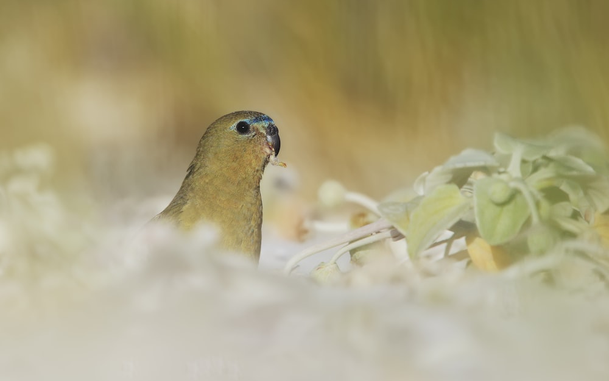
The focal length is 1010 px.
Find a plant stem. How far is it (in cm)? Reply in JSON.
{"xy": [337, 242], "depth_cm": 38.8}
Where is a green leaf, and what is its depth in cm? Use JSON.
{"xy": [455, 170], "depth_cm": 37.8}
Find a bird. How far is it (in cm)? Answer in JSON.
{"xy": [228, 181], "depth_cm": 47.0}
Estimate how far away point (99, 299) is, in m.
0.312
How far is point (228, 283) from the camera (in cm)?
30.4
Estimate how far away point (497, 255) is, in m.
0.370
